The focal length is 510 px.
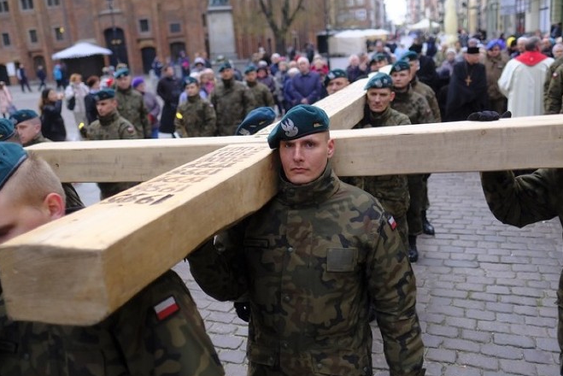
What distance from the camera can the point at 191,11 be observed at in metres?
40.9

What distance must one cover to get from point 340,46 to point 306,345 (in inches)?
1863

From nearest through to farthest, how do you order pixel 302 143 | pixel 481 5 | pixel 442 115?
pixel 302 143 → pixel 442 115 → pixel 481 5

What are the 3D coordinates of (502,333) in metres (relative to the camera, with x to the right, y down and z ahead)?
(1.91, 1.26, 4.42)

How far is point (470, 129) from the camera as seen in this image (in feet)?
6.85

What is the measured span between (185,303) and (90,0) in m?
45.4

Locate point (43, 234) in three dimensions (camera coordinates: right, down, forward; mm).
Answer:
(-577, 113, 1247)

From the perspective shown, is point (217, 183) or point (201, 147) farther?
point (201, 147)

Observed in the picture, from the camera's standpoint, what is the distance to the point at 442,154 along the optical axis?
7.04 feet

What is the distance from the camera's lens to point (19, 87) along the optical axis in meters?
41.1

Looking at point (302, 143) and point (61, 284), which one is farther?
point (302, 143)

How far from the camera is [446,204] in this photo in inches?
318

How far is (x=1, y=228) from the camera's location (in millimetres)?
1561

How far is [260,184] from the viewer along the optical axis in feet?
7.16

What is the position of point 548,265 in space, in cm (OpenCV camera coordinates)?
(294, 85, 560)

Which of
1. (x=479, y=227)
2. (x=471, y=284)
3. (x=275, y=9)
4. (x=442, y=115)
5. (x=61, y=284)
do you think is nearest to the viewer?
(x=61, y=284)

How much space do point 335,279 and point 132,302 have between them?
40.8 inches

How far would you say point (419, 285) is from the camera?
541 cm

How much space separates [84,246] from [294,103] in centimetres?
1025

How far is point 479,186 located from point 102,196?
6.16 m

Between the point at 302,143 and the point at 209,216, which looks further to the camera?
the point at 302,143

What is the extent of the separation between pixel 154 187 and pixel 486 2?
58857 millimetres

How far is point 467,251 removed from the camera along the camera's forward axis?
6.19 meters
